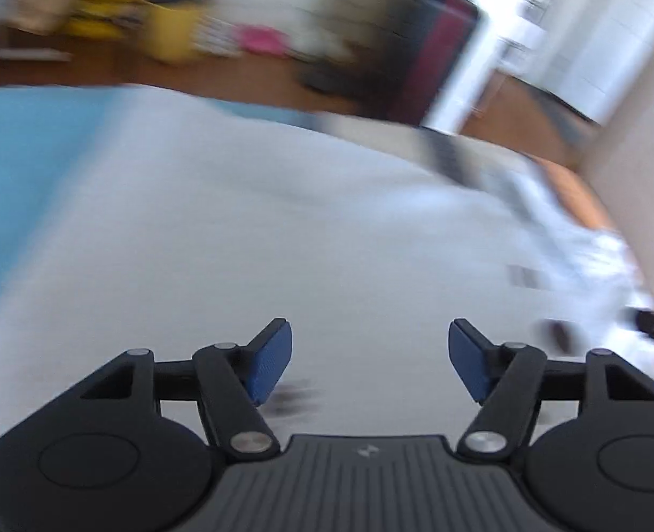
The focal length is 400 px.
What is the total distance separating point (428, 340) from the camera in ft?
0.950

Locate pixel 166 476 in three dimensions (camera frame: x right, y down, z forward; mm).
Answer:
(-24, 31, 50)

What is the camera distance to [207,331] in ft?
0.830

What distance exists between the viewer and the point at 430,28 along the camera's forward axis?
0.855 meters

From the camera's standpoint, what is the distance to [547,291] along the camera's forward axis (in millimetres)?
349

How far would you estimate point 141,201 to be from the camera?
295 mm

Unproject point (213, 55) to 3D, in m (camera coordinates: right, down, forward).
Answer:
(-0.450, -0.786, 1.322)

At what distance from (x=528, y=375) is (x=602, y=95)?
2839 millimetres

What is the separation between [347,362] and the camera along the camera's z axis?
0.868 feet

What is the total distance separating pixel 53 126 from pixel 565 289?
1.881 feet

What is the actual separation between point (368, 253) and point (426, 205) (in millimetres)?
96

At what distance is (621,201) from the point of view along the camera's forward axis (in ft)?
4.255

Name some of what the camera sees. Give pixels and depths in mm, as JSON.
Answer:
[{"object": "white garment", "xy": [280, 224], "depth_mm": 321}, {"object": "dark suitcase", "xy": [430, 48], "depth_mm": 901}]

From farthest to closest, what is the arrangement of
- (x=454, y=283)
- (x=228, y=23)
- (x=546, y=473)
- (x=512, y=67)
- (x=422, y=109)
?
(x=512, y=67), (x=228, y=23), (x=422, y=109), (x=454, y=283), (x=546, y=473)

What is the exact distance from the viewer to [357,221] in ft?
1.131

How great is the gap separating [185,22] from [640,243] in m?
1.875

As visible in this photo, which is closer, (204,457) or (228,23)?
(204,457)

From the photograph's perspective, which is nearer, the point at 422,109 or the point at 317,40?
the point at 422,109
